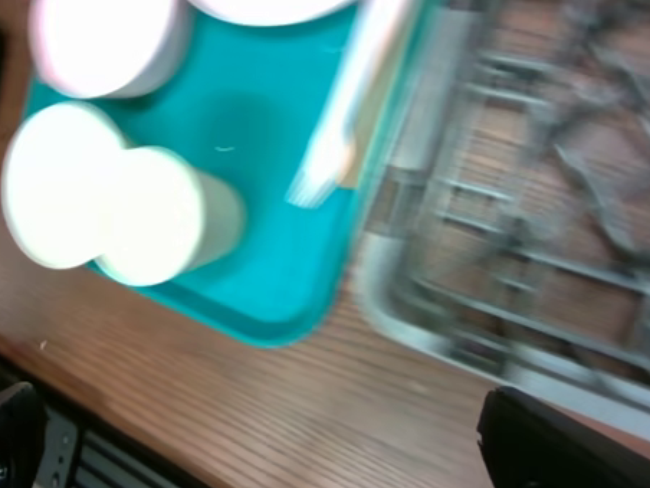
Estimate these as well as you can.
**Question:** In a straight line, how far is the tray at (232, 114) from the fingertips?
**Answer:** Roughly 269 millimetres

